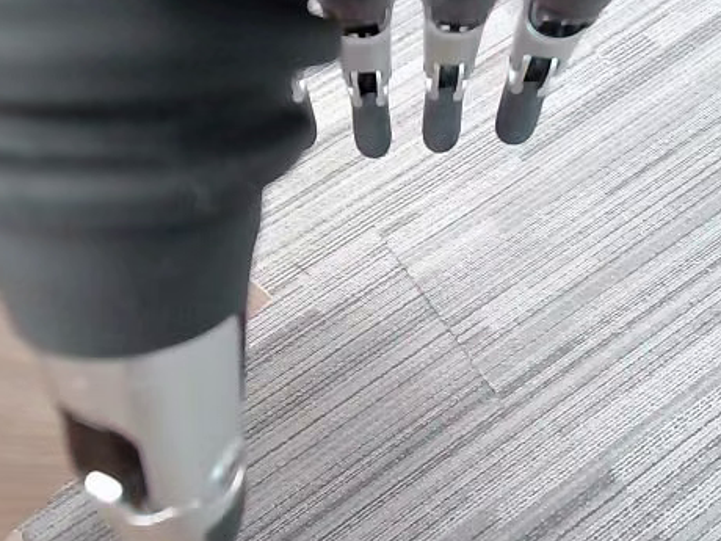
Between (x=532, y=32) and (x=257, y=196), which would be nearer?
(x=257, y=196)

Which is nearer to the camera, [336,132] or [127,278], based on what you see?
[127,278]

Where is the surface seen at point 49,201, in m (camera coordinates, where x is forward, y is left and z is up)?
(0.055, 0.035, 0.008)

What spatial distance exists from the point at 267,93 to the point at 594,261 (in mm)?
575

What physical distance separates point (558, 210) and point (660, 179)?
0.12 m

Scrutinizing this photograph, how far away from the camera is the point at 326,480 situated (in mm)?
512

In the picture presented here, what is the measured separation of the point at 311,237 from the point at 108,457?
1.850 ft

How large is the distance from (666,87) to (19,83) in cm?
75.8

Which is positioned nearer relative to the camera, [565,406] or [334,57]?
[334,57]

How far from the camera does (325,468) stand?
0.52 metres

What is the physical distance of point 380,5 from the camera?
4.98 inches

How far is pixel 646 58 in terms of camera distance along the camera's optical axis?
26.17 inches

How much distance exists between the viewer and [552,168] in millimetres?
623

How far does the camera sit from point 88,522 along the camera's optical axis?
1.785 feet

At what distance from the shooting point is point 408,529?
1.578ft

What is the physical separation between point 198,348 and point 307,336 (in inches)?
20.25

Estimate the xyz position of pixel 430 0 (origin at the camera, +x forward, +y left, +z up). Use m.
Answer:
(0.135, -0.019, 0.072)

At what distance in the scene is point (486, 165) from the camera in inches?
25.21

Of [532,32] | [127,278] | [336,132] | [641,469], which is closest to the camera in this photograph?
[127,278]

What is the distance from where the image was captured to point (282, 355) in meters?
0.58

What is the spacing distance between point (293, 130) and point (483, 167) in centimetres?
60.9

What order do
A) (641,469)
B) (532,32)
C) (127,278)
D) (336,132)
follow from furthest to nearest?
1. (336,132)
2. (641,469)
3. (532,32)
4. (127,278)

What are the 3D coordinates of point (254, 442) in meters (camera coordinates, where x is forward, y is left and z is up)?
(0.541, 0.117, -0.191)
